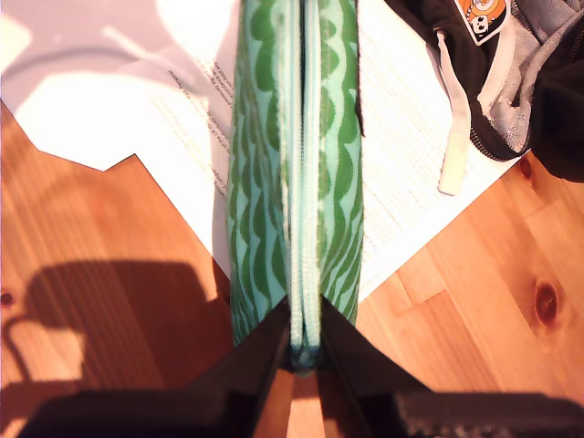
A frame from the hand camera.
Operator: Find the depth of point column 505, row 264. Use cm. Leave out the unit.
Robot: 30.2
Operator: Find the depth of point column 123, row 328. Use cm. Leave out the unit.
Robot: 22.3
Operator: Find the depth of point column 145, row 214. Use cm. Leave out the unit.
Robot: 24.2
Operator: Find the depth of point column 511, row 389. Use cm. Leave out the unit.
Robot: 27.6
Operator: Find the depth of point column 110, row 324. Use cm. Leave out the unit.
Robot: 22.1
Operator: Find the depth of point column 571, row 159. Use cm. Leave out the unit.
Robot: 33.4
